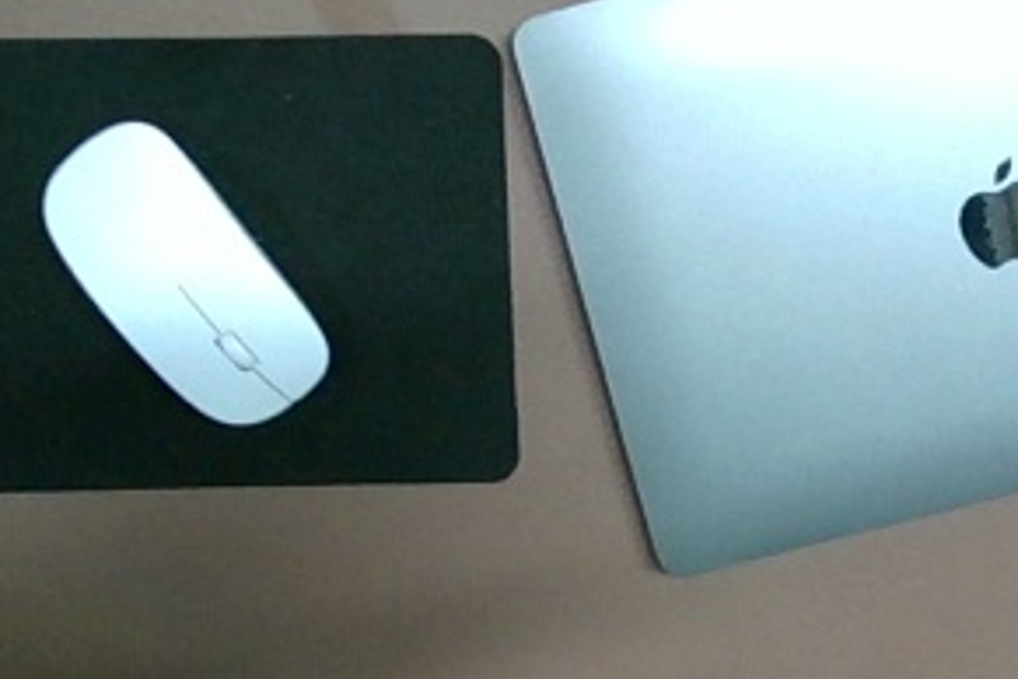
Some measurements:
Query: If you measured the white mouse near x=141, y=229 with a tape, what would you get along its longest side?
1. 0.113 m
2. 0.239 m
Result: 1
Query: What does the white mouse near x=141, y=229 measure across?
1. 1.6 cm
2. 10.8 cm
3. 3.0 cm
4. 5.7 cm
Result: 4
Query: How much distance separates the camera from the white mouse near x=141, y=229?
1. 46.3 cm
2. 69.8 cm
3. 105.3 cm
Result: 1
